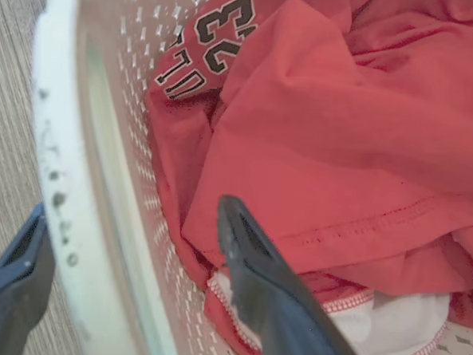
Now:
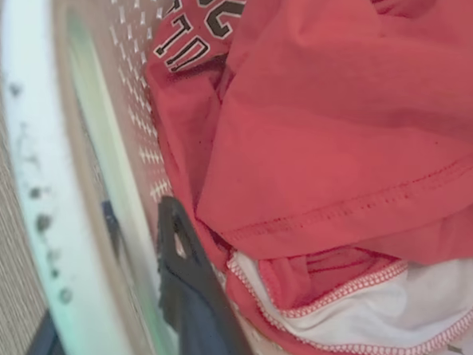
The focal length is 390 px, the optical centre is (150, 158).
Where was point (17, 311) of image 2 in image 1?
hidden
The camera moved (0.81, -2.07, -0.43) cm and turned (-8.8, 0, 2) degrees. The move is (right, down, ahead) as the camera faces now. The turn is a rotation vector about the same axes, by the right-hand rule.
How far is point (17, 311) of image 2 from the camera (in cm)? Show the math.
Match in image 1: hidden, so can't triangulate
Depth ~ 25.0 cm
